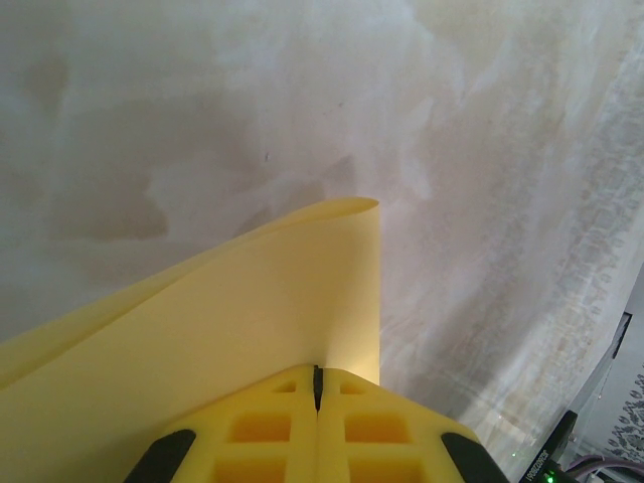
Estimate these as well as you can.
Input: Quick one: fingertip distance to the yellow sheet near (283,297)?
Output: The gap is 2.9 cm.
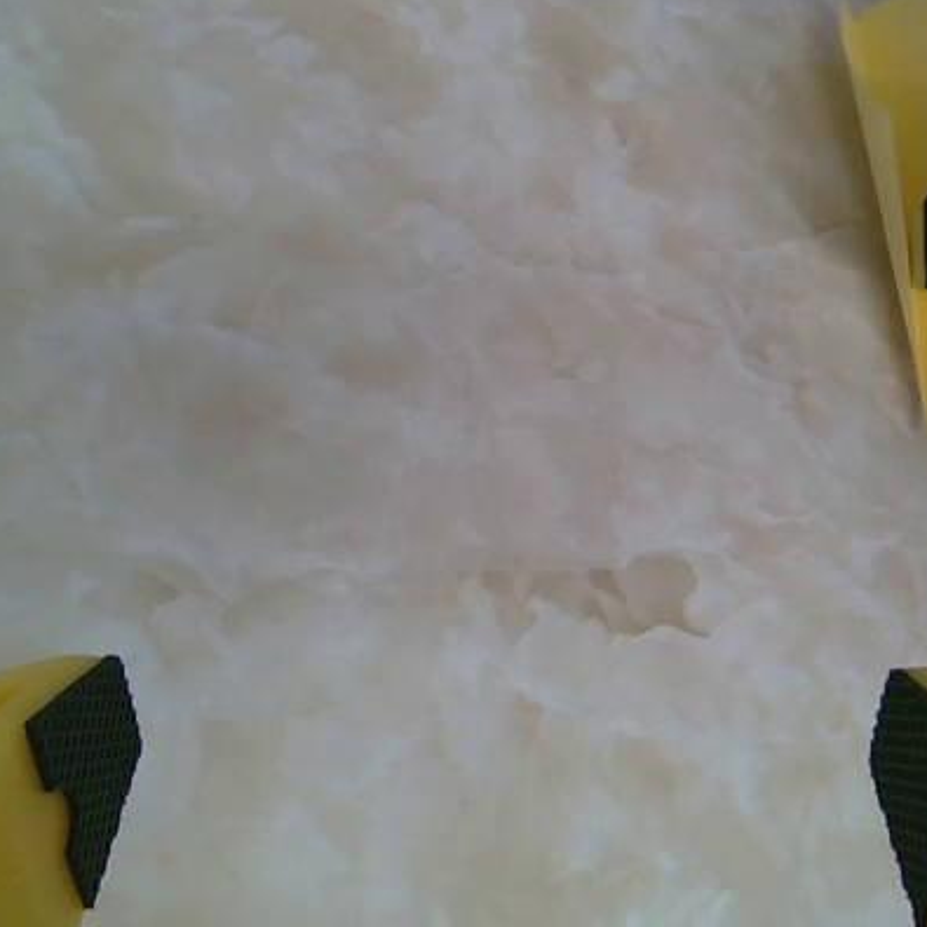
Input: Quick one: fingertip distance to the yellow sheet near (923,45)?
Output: The gap is 41.4 cm.
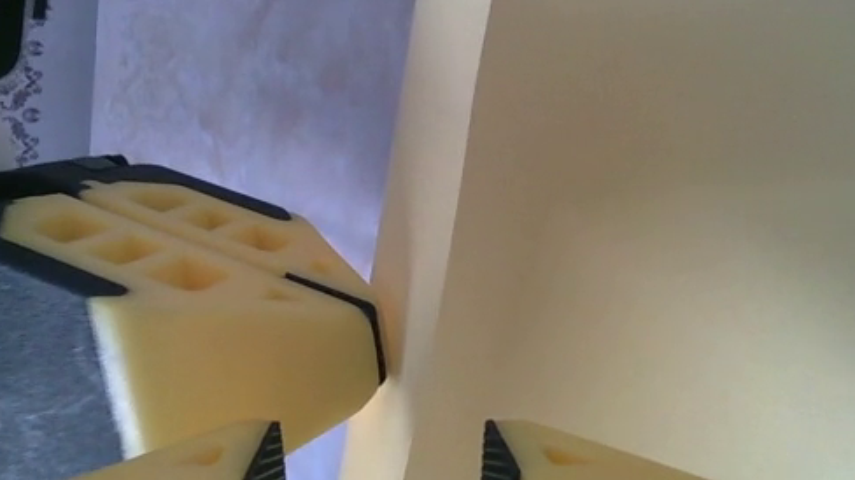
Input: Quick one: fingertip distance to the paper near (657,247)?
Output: The gap is 7.5 cm.
